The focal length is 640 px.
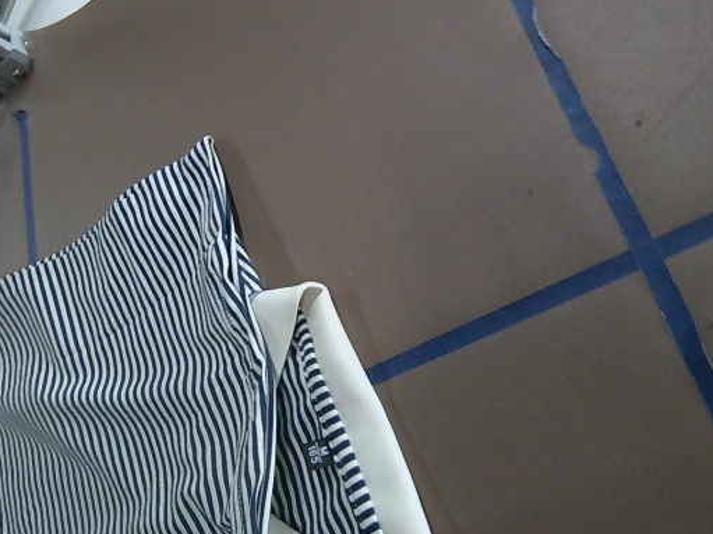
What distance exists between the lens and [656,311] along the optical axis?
264 millimetres

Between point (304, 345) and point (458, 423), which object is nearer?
point (458, 423)

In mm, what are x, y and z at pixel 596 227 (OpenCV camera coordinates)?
(107, -17, 286)

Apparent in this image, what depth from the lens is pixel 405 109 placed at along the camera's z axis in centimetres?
35.8

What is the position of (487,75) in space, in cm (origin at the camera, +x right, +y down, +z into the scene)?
(6.8, -9.9, 33.6)

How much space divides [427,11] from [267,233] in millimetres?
157

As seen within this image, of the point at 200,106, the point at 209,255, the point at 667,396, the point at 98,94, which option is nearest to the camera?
the point at 667,396

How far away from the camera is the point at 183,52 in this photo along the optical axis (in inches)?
18.70

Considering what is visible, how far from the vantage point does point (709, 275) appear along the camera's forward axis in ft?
0.845

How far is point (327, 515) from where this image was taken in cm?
31.1

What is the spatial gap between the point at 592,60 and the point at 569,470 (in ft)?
0.624

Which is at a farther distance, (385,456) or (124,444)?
(124,444)

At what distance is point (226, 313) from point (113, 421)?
0.115 metres

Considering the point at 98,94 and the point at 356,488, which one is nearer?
the point at 356,488

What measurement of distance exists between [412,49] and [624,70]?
0.391ft

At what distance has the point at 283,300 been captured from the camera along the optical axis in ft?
1.139

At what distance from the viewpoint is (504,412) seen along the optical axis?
0.286 m

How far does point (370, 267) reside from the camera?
344mm

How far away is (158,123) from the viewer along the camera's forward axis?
0.469 meters

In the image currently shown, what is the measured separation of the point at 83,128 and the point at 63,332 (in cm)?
16.9

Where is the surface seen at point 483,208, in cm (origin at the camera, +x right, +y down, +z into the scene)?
(6.3, -2.9, 31.8)

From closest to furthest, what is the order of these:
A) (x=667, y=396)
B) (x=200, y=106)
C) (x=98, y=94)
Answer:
(x=667, y=396) < (x=200, y=106) < (x=98, y=94)

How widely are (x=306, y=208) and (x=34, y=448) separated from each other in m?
0.261
